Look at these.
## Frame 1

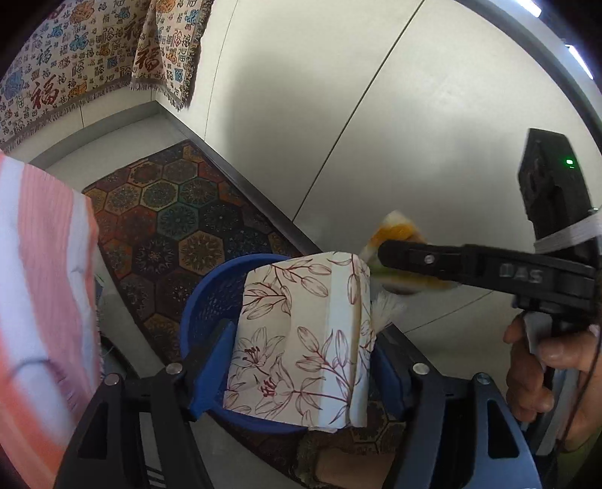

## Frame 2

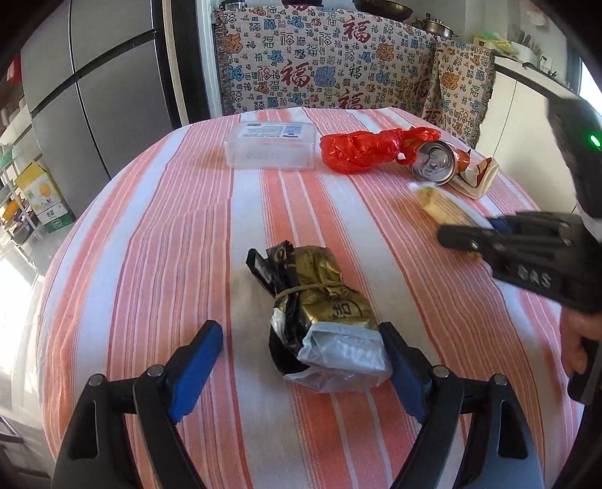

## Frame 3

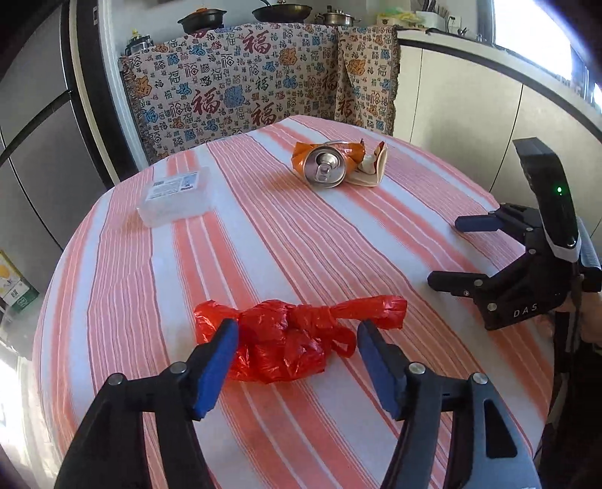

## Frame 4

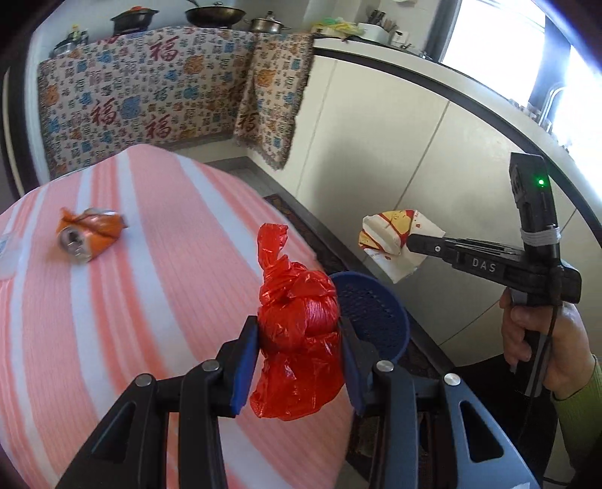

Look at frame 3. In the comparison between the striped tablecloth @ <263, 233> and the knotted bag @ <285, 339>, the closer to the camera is the knotted bag.
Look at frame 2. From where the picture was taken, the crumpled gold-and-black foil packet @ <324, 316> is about nine centimetres away.
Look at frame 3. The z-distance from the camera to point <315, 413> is thirteen centimetres.
